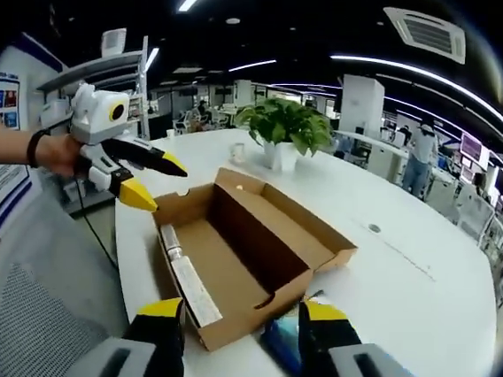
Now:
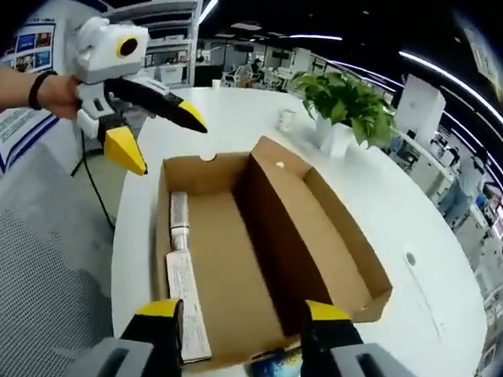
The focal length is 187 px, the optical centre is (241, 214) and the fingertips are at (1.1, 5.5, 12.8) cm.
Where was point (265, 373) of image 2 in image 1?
[271, 331]
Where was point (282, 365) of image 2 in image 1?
[282, 318]
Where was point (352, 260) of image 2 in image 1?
[314, 237]
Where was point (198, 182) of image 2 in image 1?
[180, 214]
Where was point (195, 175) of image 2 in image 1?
[175, 209]
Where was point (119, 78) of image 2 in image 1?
[111, 138]
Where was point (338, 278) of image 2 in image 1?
[307, 251]
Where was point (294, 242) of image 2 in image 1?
[266, 236]
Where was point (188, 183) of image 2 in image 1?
[171, 216]
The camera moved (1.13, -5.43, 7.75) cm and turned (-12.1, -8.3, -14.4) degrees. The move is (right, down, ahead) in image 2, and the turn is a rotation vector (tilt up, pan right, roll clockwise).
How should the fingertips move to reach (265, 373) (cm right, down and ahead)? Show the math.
In image 1: (271, 331)
Lens distortion: too large to triangulate
Depth by eye ≈ 14.0 cm
Right of the camera ≈ 2.4 cm
Down from the camera ≈ 16.4 cm
From the fingertips = (right, down, depth) - fingertips = (2.4, 16.4, 14.0) - (1.1, 5.5, 12.8) = (1.3, 10.9, 1.2) cm
Between the fingers? no
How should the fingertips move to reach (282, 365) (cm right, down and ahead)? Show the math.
In image 1: (282, 318)
Lens distortion: too large to triangulate
Depth by eye ≈ 13.6 cm
Right of the camera ≈ 4.0 cm
Down from the camera ≈ 14.8 cm
From the fingertips = (right, down, depth) - fingertips = (4.0, 14.8, 13.6) - (1.1, 5.5, 12.8) = (2.9, 9.3, 0.8) cm
Between the fingers? no
